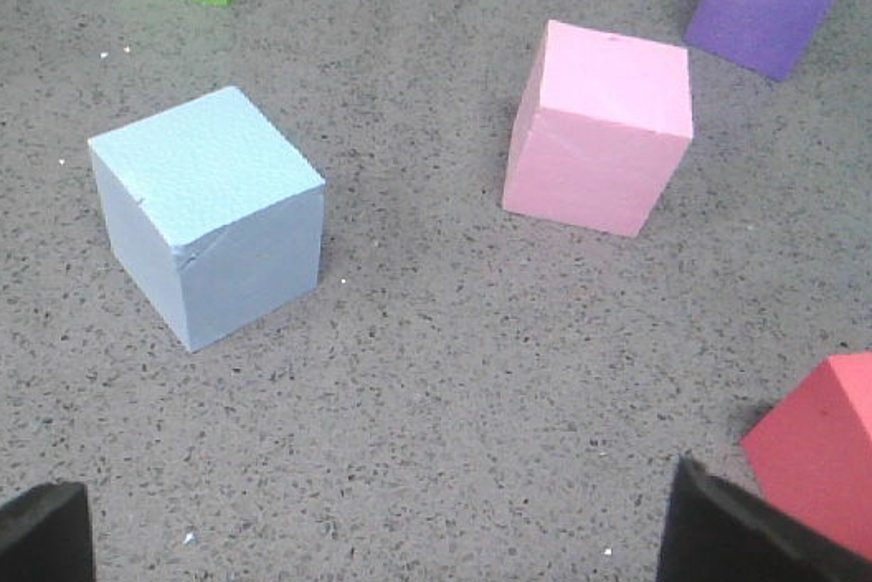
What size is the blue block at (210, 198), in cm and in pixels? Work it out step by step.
Physical span ~ 8.1 cm
Edges: (167, 112), (266, 311)
Span in the image = sqrt((266 - 167)**2 + (311 - 112)**2) = 222 px
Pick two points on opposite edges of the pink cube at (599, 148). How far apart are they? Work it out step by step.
Physical span ~ 8.0 cm
Edges: (583, 225), (623, 37)
Span in the image = sqrt((623 - 583)**2 + (225 - 37)**2) = 192 px
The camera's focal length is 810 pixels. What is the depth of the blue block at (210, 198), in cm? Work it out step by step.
Depth = focal length * physical span / span in the image = 810 * 8.1 / 222 = 29.6 cm
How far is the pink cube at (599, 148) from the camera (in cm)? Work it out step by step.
Depth = focal length * physical span / span in the image = 810 * 8.0 / 192 = 33.8 cm
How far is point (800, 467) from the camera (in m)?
0.280
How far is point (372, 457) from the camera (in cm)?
29.1
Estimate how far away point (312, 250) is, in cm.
31.0
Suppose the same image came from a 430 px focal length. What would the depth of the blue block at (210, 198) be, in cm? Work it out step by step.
Depth = focal length * physical span / span in the image = 430 * 8.1 / 222 = 15.7 cm
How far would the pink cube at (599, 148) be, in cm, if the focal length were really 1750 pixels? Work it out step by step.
Depth = focal length * physical span / span in the image = 1750 * 8.0 / 192 = 72.9 cm
